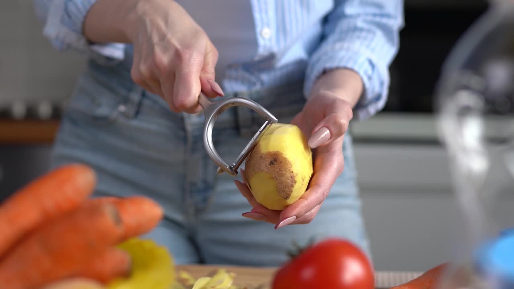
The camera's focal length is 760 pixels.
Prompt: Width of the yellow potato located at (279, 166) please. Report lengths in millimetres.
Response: Roughly 64 millimeters.

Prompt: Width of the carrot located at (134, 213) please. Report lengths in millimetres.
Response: Roughly 33 millimeters.

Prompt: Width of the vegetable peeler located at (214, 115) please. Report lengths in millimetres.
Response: Roughly 69 millimeters.

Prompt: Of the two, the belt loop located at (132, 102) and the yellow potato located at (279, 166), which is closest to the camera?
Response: The yellow potato.

